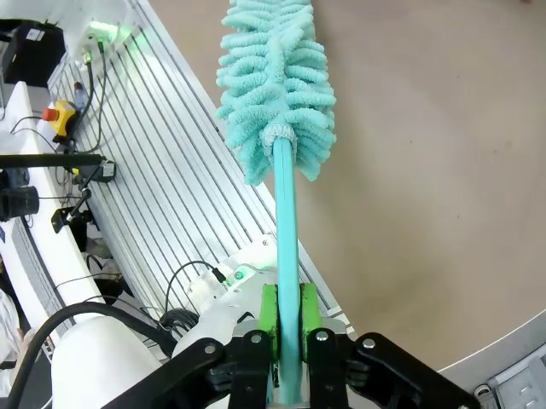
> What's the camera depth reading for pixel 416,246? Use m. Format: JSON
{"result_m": 0.340}
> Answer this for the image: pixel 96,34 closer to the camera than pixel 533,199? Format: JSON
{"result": false}
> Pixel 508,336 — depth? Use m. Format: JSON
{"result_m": 0.330}
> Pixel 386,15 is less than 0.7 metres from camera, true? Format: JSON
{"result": true}
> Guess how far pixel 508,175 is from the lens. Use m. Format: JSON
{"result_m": 0.286}
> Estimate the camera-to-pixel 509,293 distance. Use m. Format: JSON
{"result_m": 0.299}
